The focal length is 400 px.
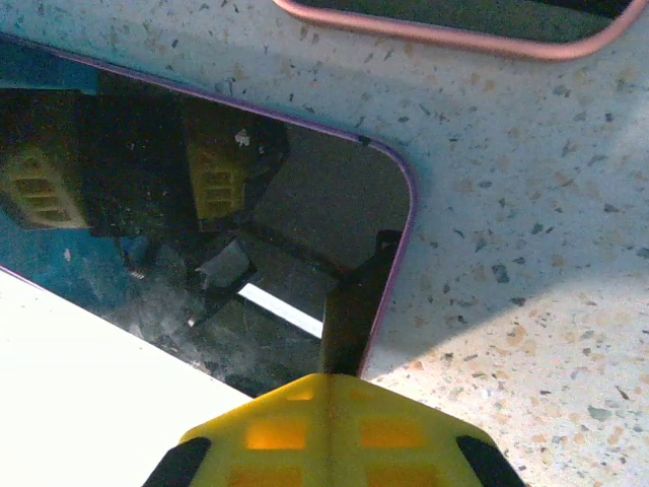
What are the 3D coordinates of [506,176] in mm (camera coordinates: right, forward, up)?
(39, 86, 16)

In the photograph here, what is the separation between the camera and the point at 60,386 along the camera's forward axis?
6.14 inches

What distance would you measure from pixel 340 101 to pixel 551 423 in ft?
0.305

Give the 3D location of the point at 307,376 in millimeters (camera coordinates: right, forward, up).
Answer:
(-4, 88, -29)

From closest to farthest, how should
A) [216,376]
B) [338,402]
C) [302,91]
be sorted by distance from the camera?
[338,402] < [302,91] < [216,376]

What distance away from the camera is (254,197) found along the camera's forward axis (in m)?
0.101

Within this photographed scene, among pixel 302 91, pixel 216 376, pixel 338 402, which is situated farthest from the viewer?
pixel 216 376

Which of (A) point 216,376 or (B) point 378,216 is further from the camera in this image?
(A) point 216,376

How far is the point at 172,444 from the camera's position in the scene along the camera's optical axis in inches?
5.60

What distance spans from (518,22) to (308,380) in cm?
8.0

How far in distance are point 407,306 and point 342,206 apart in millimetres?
30

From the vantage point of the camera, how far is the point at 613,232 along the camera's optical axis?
0.269 ft

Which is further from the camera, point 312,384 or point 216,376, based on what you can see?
point 216,376

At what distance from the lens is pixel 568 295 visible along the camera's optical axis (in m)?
0.088

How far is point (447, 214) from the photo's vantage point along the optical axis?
0.092m

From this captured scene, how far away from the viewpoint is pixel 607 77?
76 millimetres

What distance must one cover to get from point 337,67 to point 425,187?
35 millimetres

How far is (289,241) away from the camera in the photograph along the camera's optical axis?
10.1 centimetres

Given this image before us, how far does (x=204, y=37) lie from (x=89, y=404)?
0.140 meters

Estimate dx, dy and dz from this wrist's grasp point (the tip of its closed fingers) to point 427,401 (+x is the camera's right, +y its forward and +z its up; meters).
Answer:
(0.026, 0.012, -0.006)

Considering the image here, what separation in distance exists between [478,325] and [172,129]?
90 mm

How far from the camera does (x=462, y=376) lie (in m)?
0.100

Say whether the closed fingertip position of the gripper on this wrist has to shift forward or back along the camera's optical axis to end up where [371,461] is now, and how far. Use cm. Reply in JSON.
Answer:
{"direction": "back", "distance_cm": 3.5}

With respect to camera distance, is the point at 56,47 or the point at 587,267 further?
the point at 56,47

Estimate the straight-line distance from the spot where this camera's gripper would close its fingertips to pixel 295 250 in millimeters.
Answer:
36

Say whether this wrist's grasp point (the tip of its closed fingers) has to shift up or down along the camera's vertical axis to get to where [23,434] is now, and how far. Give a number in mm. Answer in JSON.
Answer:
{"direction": "down", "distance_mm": 48}

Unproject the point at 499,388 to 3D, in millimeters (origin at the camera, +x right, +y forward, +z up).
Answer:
(43, 98, -35)
